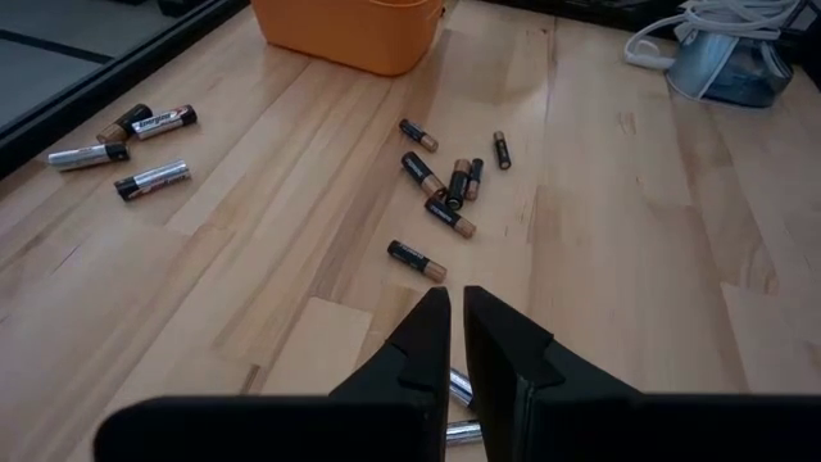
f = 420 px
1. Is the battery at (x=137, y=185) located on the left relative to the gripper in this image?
Yes
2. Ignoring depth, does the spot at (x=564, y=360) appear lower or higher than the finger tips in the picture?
The spot at (x=564, y=360) is lower in the picture.
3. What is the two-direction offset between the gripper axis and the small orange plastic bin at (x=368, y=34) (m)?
It's 0.054 meters left and 0.101 meters up.
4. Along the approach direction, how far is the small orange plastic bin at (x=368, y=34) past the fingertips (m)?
Estimated 0.345 meters.
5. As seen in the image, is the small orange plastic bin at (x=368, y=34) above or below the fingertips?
In the image, the small orange plastic bin at (x=368, y=34) is above the fingertips.
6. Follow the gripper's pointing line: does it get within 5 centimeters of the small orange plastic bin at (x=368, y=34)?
No
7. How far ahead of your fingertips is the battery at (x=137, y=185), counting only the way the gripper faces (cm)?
The battery at (x=137, y=185): 19.5 centimeters.
